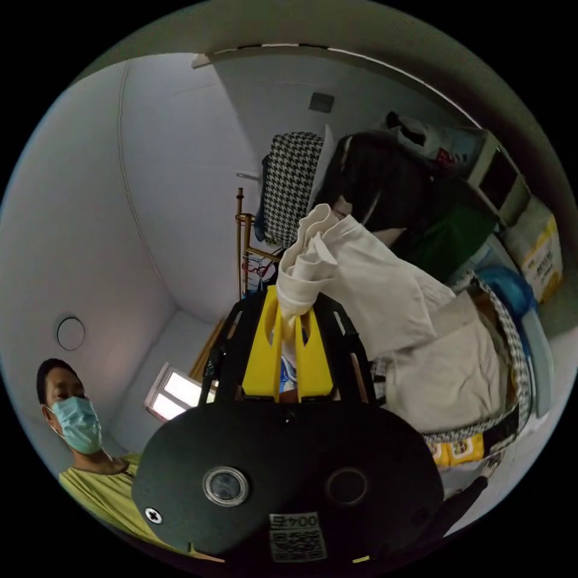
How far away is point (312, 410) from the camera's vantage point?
0.05m

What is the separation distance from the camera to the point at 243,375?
6.3 centimetres

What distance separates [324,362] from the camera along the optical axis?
0.07 meters
